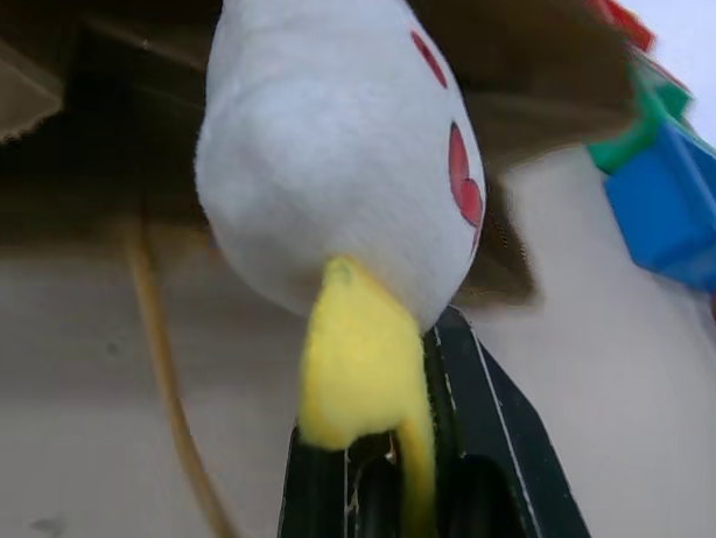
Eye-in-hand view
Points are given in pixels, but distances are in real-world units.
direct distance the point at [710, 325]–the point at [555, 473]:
0.463 meters.
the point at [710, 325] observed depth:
0.415 meters.
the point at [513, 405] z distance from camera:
0.065 meters.
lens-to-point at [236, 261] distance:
0.065 meters.
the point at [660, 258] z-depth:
0.402 meters.
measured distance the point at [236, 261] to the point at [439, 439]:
0.037 meters.
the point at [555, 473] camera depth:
0.059 meters.
